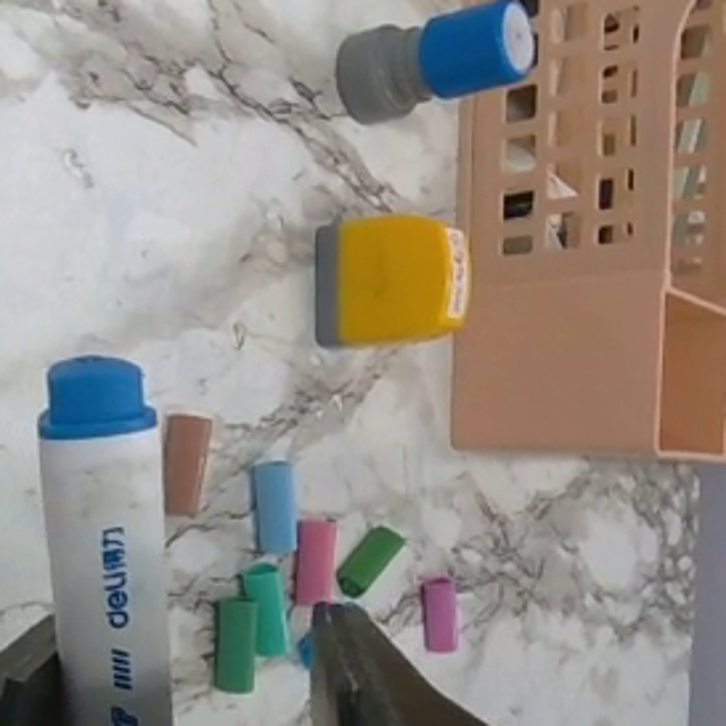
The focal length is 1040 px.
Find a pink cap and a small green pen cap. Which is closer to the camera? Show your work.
Pink cap: pixel (438, 592), depth ≈ 43.0 cm
Small green pen cap: pixel (237, 616), depth ≈ 34.0 cm
Comparison: 34.0 < 43.0
Answer: small green pen cap
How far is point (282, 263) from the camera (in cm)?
35.7
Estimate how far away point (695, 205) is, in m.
0.454
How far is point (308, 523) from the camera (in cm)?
36.6
